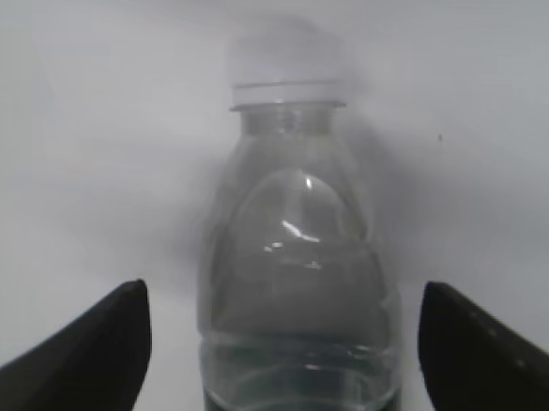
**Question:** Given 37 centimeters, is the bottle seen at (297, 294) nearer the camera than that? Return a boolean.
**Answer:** True

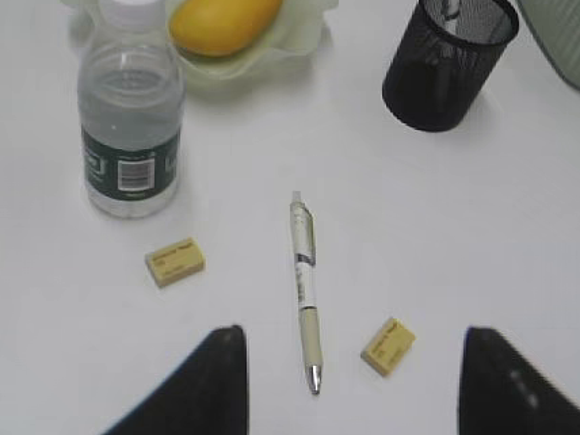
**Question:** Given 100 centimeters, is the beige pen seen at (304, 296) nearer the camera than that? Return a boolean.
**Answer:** True

